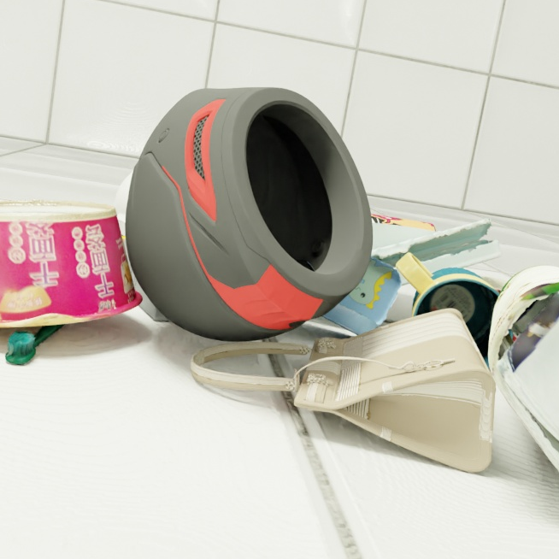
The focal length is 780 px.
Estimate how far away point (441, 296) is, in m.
0.66
